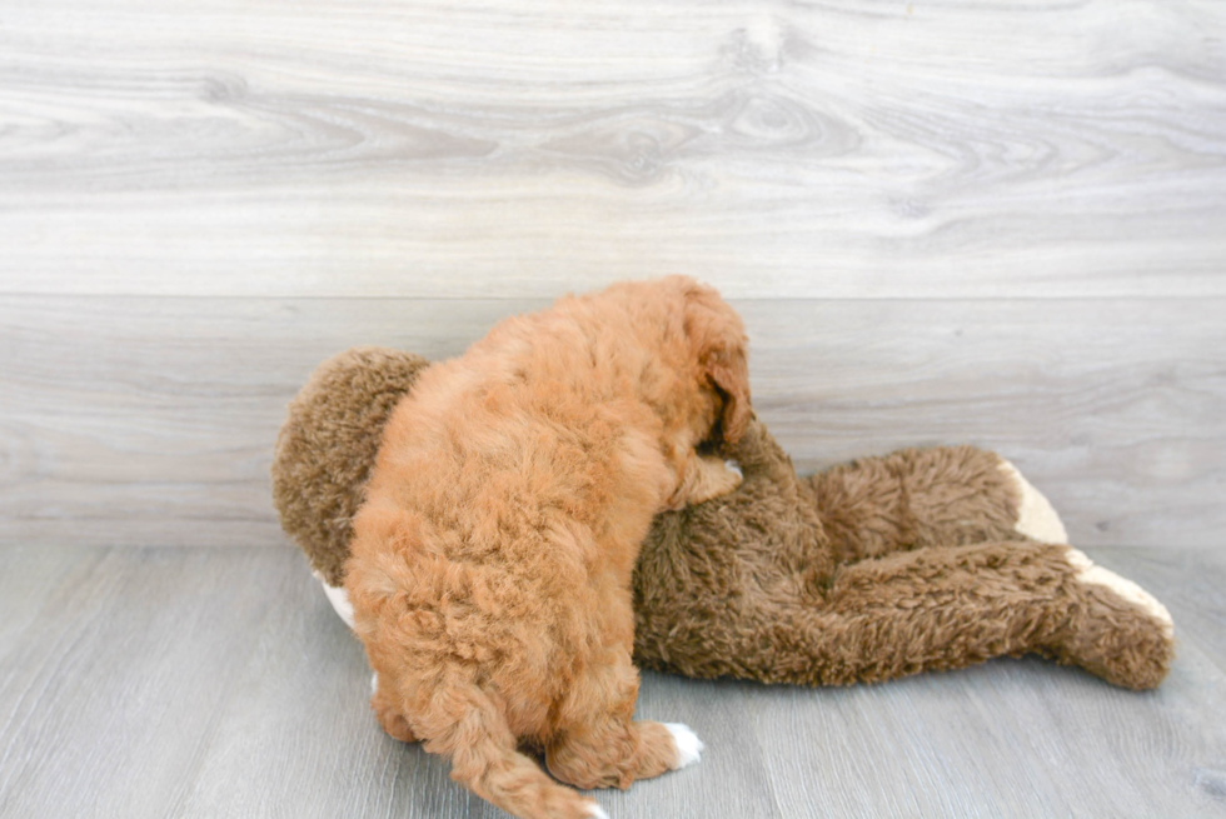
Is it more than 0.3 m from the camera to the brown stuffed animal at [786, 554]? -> yes
